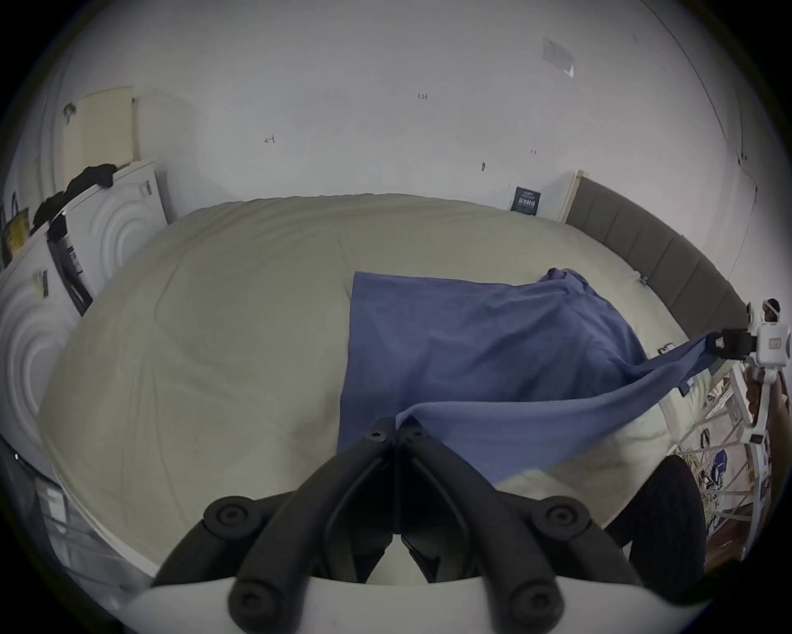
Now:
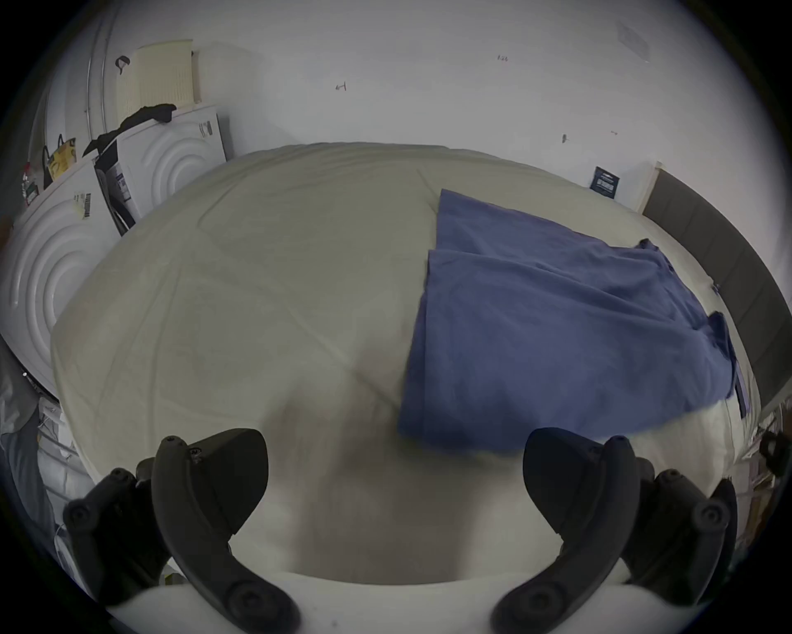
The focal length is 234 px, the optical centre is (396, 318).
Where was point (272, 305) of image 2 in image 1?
[237, 406]
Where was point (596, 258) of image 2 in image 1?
[494, 310]
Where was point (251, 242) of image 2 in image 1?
[207, 344]
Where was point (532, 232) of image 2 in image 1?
[433, 300]
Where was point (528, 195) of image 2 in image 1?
[439, 248]
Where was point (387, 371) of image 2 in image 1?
[319, 447]
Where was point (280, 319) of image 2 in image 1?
[245, 417]
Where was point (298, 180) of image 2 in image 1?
[234, 262]
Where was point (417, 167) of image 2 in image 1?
[338, 235]
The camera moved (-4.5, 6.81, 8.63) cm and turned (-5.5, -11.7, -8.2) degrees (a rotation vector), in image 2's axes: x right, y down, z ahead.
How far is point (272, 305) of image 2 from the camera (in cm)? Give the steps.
Match in image 1: (237, 406)
Lens distortion: too large to triangulate
Depth ≈ 18.5 cm
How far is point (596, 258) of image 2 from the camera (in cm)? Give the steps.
Match in image 1: (494, 310)
Lens distortion: too large to triangulate
Depth ≈ 25.0 cm
